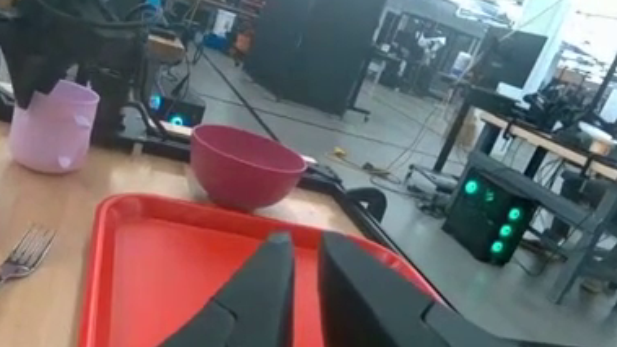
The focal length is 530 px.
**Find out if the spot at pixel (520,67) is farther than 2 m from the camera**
Yes.

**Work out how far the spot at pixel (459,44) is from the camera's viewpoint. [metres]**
5.84 m.

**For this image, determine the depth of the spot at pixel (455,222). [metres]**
3.99 m.

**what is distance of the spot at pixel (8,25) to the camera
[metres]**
0.44 m.

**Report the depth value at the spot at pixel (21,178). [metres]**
0.53 m.

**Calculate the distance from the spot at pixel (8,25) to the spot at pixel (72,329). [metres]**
0.27 m.

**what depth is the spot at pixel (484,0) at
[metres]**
5.68 m.

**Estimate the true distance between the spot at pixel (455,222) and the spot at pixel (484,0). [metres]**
2.84 m.

